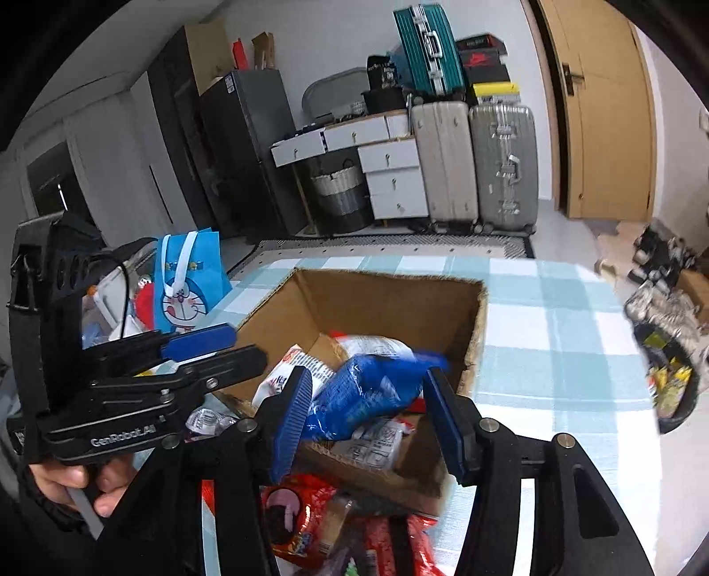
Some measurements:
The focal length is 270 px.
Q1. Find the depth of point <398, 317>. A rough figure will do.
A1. 30 cm.

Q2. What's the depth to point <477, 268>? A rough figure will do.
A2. 46 cm.

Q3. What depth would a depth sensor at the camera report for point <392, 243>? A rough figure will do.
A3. 185 cm.

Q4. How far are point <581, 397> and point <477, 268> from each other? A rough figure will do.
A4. 29 cm.

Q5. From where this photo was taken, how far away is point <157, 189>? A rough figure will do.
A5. 260 cm.

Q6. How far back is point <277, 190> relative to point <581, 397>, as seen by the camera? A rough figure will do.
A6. 189 cm.

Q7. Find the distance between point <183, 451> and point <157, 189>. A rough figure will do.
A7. 409 cm.

